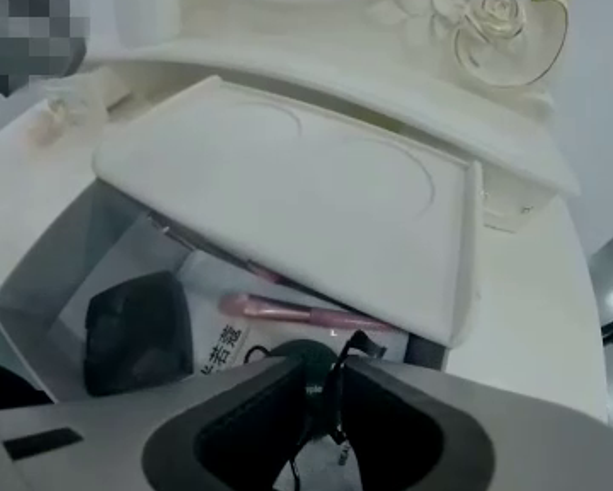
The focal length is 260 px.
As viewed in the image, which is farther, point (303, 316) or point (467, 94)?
point (467, 94)

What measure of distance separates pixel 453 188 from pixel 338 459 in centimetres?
17.5

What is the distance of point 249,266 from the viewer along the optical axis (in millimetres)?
163

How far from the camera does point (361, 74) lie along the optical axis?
0.225 m

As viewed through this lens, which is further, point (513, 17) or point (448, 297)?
point (513, 17)

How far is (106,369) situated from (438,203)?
0.210 metres

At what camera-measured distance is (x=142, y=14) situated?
0.224 m

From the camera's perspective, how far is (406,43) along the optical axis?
0.759 feet

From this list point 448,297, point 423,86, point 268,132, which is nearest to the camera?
point 448,297

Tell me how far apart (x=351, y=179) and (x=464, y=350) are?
0.484 ft

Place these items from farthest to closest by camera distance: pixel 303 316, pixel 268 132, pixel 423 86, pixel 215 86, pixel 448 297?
1. pixel 423 86
2. pixel 215 86
3. pixel 268 132
4. pixel 303 316
5. pixel 448 297

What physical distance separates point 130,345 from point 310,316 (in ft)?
0.333

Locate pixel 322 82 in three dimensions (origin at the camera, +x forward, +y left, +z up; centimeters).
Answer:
(20.8, -1.3, 14.7)

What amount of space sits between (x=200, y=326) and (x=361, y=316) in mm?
96

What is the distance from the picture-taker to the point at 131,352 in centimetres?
11.9

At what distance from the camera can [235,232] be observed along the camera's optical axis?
123 millimetres

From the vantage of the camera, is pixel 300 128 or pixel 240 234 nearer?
pixel 240 234

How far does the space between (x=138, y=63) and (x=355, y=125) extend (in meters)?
0.325

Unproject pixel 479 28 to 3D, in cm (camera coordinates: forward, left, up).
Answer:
(18.0, -17.6, 22.2)

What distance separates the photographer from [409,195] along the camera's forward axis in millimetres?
146

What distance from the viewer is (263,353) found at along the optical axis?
14.0 cm

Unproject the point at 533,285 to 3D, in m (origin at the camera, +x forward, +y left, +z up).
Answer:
(0.196, -0.217, -0.042)

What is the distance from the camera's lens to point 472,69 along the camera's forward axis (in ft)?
0.709
